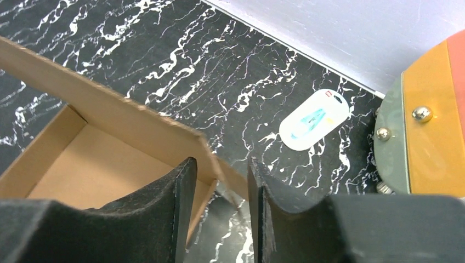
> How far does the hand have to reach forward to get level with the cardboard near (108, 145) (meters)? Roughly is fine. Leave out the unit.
0.16
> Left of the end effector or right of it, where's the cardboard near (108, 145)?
left
